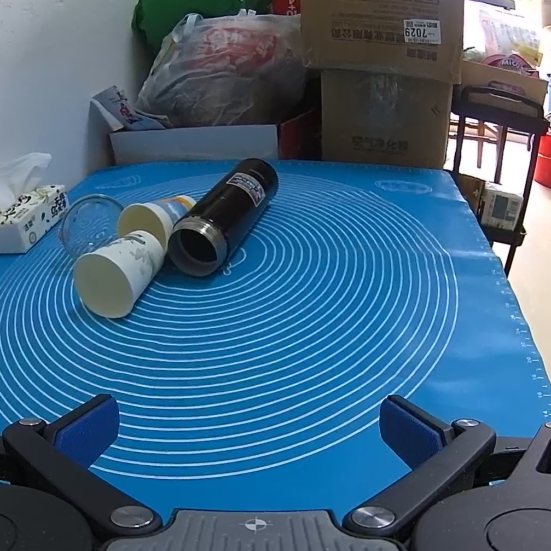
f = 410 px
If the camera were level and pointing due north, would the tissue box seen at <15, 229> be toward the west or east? west
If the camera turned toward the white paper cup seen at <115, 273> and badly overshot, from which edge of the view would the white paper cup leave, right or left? right
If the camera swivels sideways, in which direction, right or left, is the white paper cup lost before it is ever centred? right
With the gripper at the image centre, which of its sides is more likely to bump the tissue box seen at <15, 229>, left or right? left
